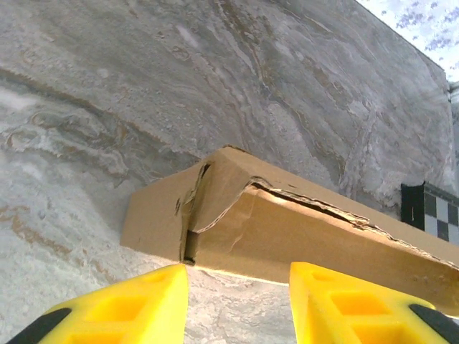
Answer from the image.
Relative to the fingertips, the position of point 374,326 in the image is lower.
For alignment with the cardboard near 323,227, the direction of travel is right.
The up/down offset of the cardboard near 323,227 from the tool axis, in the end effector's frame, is 4 cm down.
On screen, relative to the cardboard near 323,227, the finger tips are lower.
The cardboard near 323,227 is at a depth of 18 cm.
